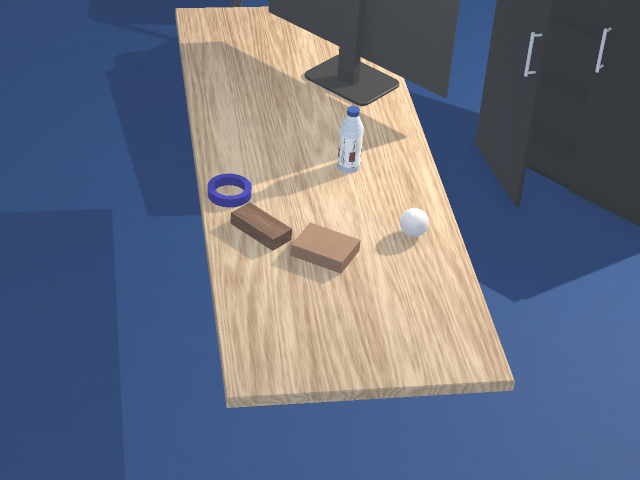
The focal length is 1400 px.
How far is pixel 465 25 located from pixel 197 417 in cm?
243.8

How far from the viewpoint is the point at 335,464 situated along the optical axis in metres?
3.67

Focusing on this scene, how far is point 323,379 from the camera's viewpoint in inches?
112.09

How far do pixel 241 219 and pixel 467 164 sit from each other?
176.5 cm

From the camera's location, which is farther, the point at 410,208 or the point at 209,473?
the point at 209,473

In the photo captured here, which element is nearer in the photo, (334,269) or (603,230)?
(334,269)

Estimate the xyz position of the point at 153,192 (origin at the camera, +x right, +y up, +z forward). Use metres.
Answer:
(-0.545, 0.156, 4.580)

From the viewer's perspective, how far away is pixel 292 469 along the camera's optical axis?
11.967ft

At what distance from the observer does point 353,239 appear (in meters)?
3.17

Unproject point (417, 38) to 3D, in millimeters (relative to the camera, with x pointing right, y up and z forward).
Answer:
(247, 511, 3545)

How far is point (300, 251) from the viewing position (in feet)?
10.30

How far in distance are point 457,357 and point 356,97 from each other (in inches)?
39.75

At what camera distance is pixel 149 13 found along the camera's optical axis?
5.53m

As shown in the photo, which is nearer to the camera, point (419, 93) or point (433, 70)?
point (433, 70)

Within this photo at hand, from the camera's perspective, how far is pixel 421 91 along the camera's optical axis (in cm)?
517.9

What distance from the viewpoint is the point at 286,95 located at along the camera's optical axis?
370.2 centimetres

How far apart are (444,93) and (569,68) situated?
1318 millimetres
